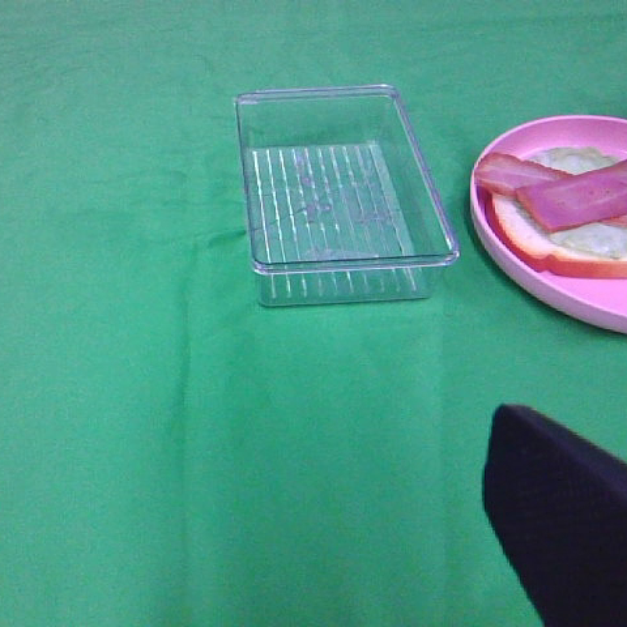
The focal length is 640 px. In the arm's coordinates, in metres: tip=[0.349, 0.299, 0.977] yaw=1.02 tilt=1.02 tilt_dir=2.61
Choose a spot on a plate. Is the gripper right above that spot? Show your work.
Plate: at (609, 303)
Going straight down, the gripper lands: below the image
Offset right in the image ≈ 0.256 m
Offset up in the image ≈ 0.210 m
Image right, in the arm's axes = (cos(yaw), sin(yaw)) = (cos(1.02), sin(1.02)) = (0.523, 0.852)
Image up, in the arm's axes = (-sin(yaw), cos(yaw)) = (-0.852, 0.523)
Move = offset right × image right + offset up × image up = 0.256 × (0.523, 0.852) + 0.210 × (-0.852, 0.523) = (-0.045, 0.328) m
Goal = tip + move = (0.349, 0.299) + (-0.045, 0.328) = (0.304, 0.627) m
Length of the move = √((-0.045)² + 0.328²) = 0.331 m
Lined up (within 0.02 m)? 0.331 ≥ 0.02, so no
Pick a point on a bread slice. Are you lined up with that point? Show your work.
Bread slice: at (516, 229)
Going straight down, the gripper lands: below the image
Offset right in the image ≈ 0.203 m
Offset up in the image ≈ 0.263 m
Image right, in the arm's axes = (cos(yaw), sin(yaw)) = (cos(1.02), sin(1.02)) = (0.523, 0.852)
Image up, in the arm's axes = (-sin(yaw), cos(yaw)) = (-0.852, 0.523)
Move = offset right × image right + offset up × image up = 0.203 × (0.523, 0.852) + 0.263 × (-0.852, 0.523) = (-0.118, 0.311) m
Goal = tip + move = (0.349, 0.299) + (-0.118, 0.311) = (0.231, 0.610) m
Length of the move = √((-0.118)² + 0.311²) = 0.333 m
Lined up (within 0.02 m)? 0.333 ≥ 0.02, so no
